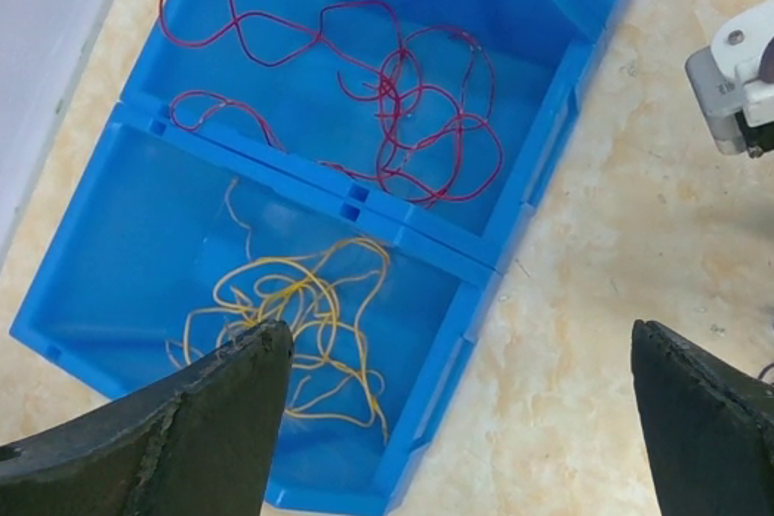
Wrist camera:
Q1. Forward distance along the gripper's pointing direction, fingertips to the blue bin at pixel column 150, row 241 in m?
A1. approximately 0.196m

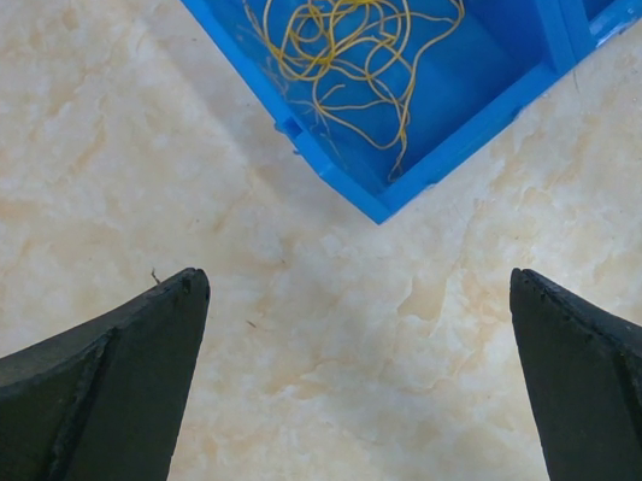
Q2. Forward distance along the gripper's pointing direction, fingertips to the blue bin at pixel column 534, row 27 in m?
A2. approximately 0.176m

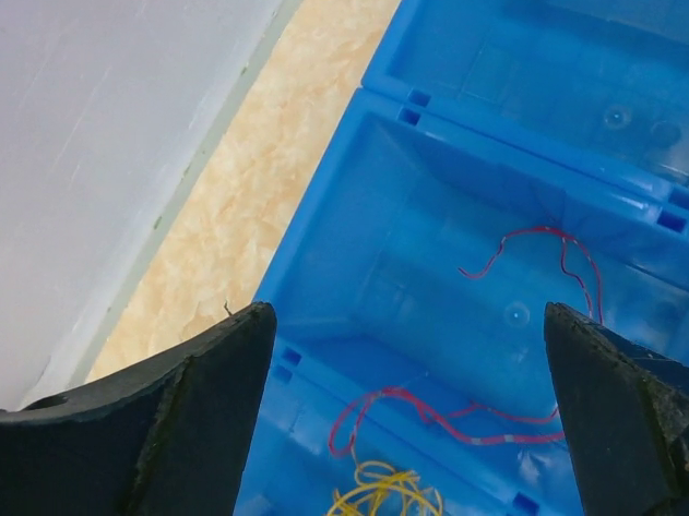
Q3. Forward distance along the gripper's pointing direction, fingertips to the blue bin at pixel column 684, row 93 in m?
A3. approximately 0.202m

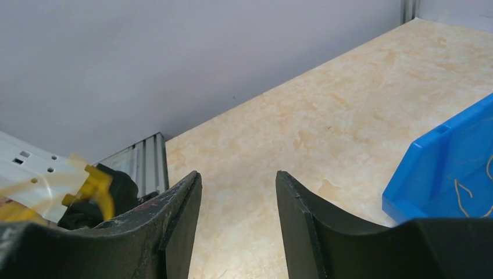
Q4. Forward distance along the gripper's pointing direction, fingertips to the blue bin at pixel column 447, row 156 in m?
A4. approximately 0.075m

